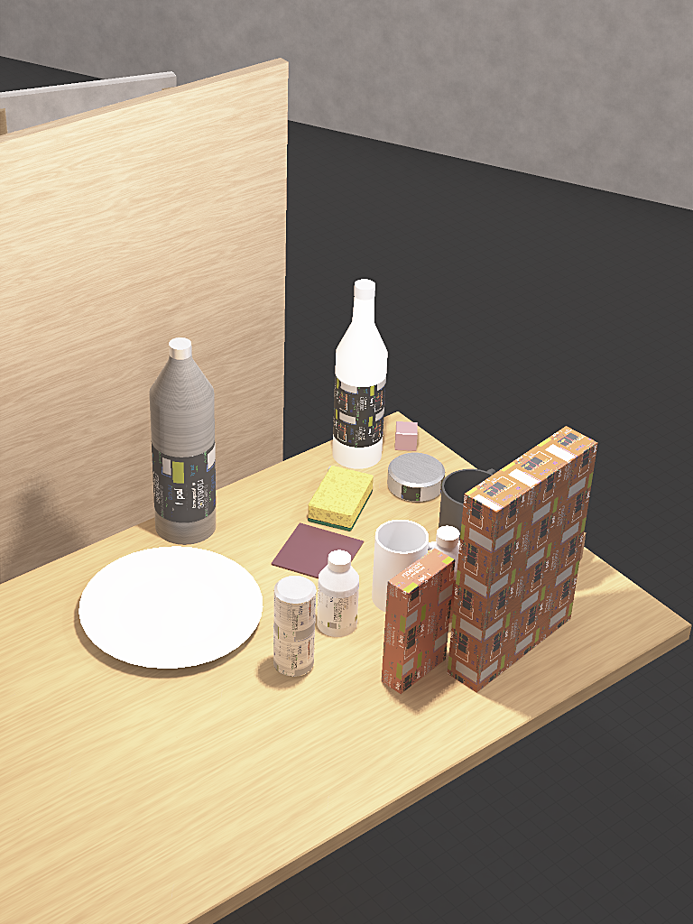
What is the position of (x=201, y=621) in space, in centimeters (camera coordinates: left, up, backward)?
(19.4, -21.4, -221.9)

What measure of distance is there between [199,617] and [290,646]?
0.173m

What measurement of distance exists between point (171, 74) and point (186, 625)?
1844 mm

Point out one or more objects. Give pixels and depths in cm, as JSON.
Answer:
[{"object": "block", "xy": [406, 436], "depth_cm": 253.6}, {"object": "can", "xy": [294, 625], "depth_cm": 208.7}]

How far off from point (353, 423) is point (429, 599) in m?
0.461

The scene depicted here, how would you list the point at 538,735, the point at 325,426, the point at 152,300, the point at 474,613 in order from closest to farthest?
the point at 474,613, the point at 152,300, the point at 538,735, the point at 325,426

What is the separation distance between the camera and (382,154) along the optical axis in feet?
17.408

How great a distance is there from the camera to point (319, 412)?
13.566ft

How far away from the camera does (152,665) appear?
2131 millimetres

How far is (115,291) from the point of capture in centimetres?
256.6

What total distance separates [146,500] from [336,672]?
0.790m

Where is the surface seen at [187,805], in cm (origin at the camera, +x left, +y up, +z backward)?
(18.9, -40.8, -196.5)

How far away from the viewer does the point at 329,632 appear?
220.6cm

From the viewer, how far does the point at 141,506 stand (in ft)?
9.319

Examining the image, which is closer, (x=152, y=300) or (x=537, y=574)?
(x=537, y=574)

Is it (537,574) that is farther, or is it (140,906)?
(537,574)

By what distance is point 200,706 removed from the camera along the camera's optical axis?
2096 mm

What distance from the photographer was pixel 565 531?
6.954ft
